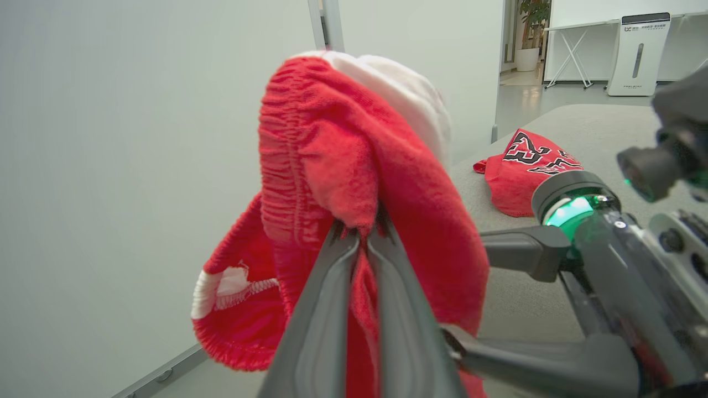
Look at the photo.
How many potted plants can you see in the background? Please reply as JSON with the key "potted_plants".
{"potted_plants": 1}

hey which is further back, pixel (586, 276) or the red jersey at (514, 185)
red jersey at (514, 185)

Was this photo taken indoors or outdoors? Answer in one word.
Indoors

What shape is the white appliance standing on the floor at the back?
It is an upright rectangular box.

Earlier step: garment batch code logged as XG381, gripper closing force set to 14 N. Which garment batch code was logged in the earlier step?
The garment batch code logged was XG381.

